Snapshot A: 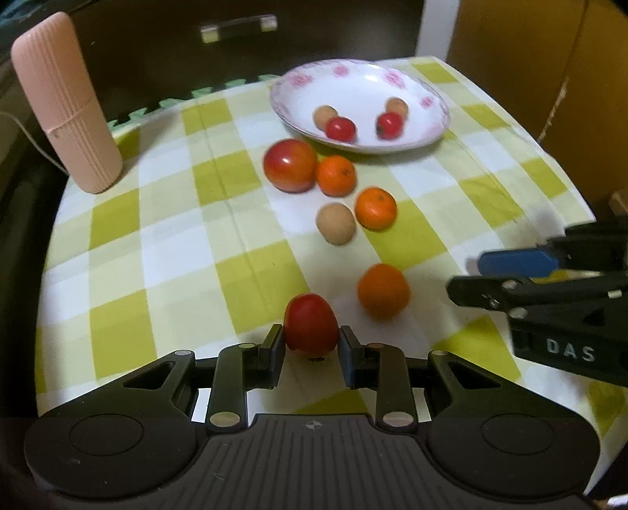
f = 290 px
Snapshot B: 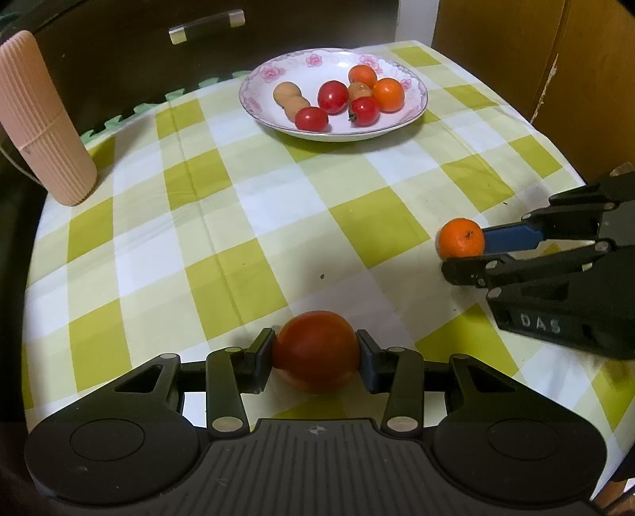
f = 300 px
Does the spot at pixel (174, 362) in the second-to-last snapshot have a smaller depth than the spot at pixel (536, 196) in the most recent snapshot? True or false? true
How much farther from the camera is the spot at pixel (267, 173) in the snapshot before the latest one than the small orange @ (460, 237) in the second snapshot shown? 4.4 centimetres
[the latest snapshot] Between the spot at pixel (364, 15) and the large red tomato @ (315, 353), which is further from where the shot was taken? the spot at pixel (364, 15)
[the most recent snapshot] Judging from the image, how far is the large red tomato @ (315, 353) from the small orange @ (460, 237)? approx. 12.0 centimetres
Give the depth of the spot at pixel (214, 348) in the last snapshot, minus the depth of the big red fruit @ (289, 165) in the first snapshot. -4.4 centimetres
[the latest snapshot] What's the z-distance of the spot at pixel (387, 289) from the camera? approx. 18.8 centimetres
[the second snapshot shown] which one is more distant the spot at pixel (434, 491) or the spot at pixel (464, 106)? the spot at pixel (464, 106)
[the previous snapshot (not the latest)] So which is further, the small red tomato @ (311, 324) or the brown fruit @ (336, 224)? the brown fruit
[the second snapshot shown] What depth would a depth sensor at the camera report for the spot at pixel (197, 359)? approx. 16.4 centimetres
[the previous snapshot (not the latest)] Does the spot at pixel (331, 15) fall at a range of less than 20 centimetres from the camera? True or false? false
